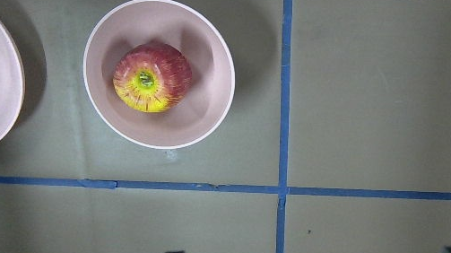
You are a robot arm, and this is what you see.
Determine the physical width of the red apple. 7.5 centimetres
